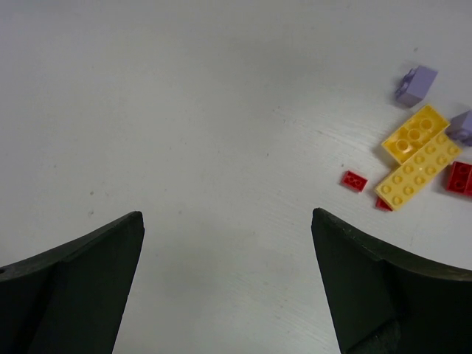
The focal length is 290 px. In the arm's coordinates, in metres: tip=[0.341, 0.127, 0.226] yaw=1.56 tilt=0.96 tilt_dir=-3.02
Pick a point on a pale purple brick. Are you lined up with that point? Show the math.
Pale purple brick: pixel (415, 85)
Spot straight below the gripper: (265, 206)
Offset right in the image: about 0.159 m
Offset up in the image: about 0.122 m
Image right, in the arm's axes = (cos(yaw), sin(yaw)) = (cos(1.56), sin(1.56)) = (0.011, 1.000)
Image up, in the arm's axes = (-sin(yaw), cos(yaw)) = (-1.000, 0.011)
Move = offset right * image right + offset up * image up = 0.159 * (0.011, 1.000) + 0.122 * (-1.000, 0.011) = (-0.120, 0.160) m
Target = tip + move = (0.341, 0.127) + (-0.120, 0.160) = (0.221, 0.287) m
Distance to move = sqrt((-0.120)^2 + 0.160^2) = 0.200 m
Lined up (within 0.02 m)? 0.200 >= 0.02, so no
